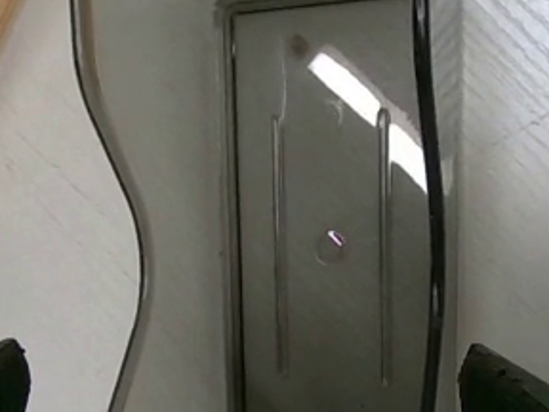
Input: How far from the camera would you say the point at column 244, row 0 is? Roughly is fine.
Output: 0.23 m
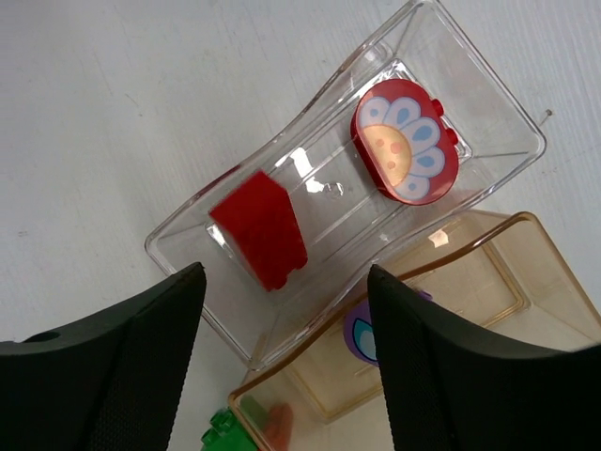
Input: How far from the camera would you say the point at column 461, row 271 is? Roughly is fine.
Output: 0.22 m
